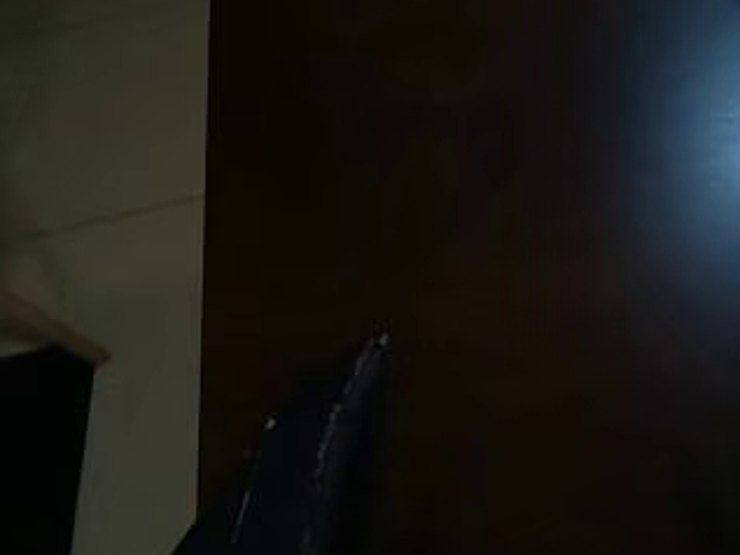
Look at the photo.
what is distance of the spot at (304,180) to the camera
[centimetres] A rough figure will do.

23 centimetres.

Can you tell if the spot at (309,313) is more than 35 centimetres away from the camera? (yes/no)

No.

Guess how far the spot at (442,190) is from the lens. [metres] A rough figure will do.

0.22 metres.

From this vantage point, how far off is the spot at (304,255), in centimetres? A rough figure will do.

22 centimetres.

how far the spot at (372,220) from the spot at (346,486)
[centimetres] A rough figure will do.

14 centimetres.

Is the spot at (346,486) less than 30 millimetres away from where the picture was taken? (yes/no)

No.

